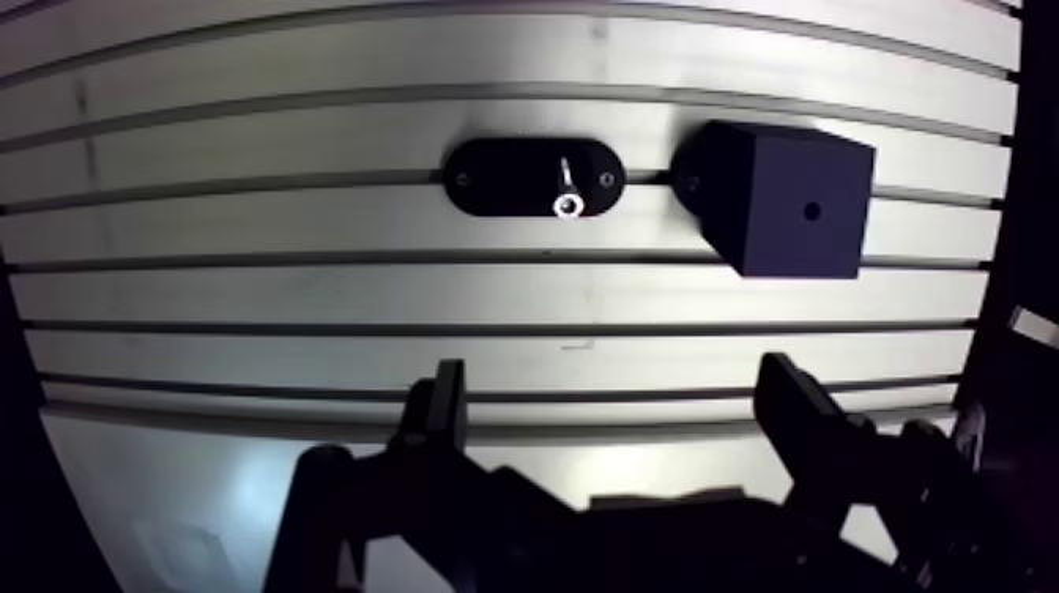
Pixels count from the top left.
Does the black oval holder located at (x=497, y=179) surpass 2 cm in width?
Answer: Yes.
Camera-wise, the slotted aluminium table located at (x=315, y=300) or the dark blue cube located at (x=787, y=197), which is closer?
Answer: The closer one is the dark blue cube.
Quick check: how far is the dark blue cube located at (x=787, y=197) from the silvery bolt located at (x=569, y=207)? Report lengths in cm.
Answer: It's about 11.4 cm.
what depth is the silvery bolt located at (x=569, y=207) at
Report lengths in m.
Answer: The silvery bolt located at (x=569, y=207) sits about 0.308 m away.
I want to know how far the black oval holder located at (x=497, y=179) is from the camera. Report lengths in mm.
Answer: The camera is 335 mm from the black oval holder located at (x=497, y=179).
